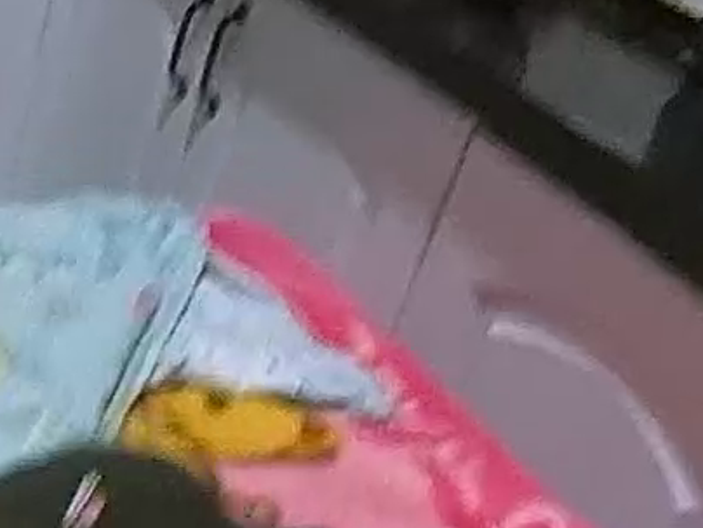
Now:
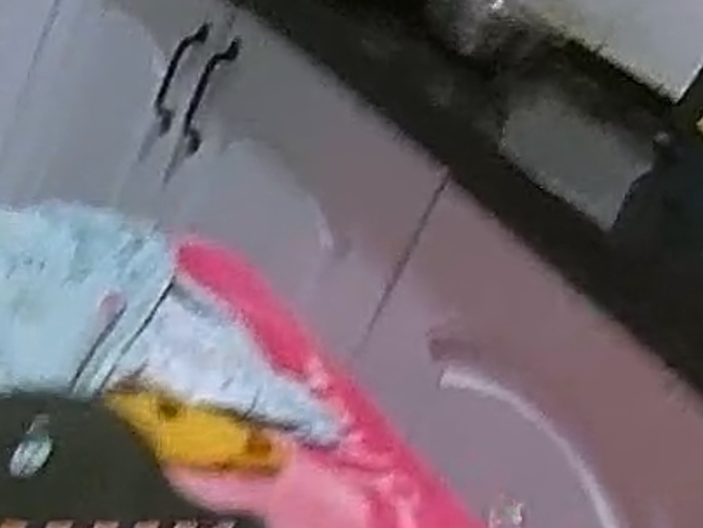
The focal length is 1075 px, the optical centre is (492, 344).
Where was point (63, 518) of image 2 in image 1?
out of view
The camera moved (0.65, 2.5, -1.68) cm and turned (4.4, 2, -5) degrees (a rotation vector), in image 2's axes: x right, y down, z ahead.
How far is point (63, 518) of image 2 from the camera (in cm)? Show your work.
In image 1: out of view, so can't triangulate
Depth: about 29.6 cm
